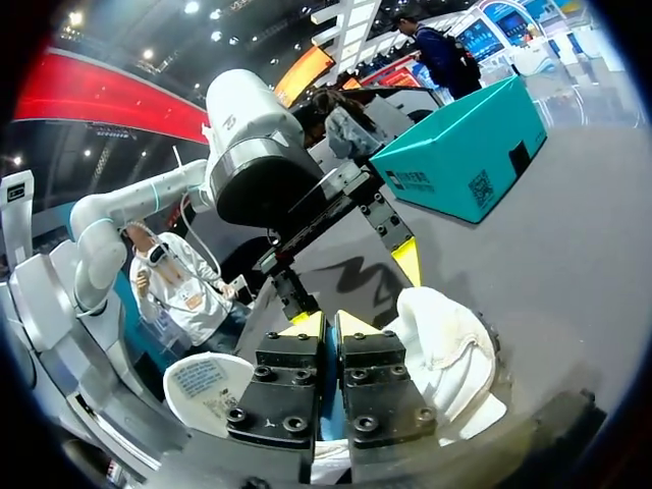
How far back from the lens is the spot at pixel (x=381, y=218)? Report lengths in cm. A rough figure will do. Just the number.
15
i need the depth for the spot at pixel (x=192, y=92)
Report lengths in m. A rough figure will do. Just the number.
3.85
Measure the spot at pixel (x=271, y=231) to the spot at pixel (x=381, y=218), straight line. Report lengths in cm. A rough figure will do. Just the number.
11
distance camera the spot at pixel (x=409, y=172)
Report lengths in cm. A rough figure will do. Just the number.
38
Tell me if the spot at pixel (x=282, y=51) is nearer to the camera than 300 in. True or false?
True
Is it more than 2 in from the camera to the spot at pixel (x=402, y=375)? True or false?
True
